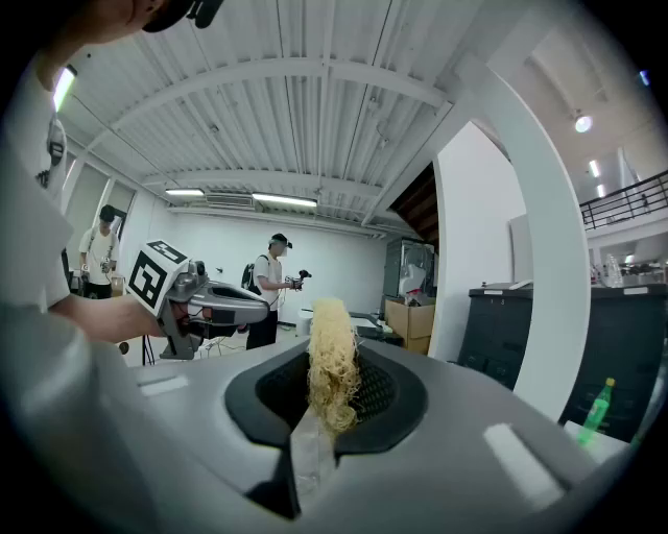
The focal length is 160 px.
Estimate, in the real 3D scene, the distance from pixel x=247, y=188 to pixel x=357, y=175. 2.37 m
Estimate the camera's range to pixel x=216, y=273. 3.68 m
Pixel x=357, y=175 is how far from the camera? 2.34 m
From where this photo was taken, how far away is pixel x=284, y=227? 4.00 m
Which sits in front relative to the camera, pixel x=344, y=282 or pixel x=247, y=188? pixel x=247, y=188
